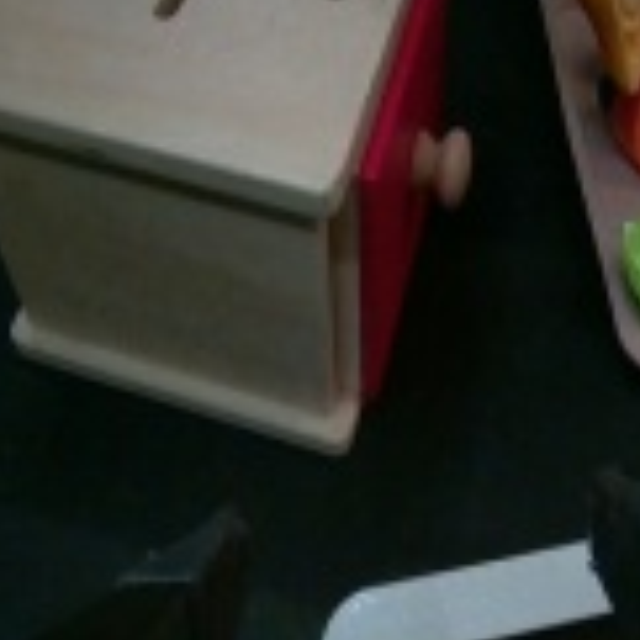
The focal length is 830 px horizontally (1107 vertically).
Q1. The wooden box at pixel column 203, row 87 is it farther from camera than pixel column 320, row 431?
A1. No

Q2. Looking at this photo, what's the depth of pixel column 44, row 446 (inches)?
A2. About 14.0 inches

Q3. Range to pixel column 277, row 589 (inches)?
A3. About 12.5 inches

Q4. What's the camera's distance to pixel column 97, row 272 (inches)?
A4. About 12.9 inches

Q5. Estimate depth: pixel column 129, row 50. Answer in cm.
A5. About 29.0 centimeters

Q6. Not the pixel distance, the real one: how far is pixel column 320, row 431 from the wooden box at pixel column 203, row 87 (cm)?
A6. About 11.5 centimeters

